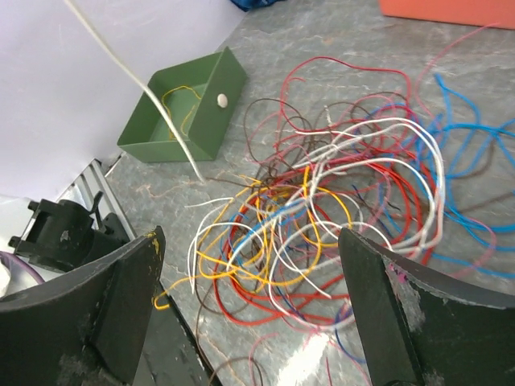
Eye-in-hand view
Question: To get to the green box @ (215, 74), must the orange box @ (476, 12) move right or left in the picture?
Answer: left

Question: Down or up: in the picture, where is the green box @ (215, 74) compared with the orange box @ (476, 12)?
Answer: down

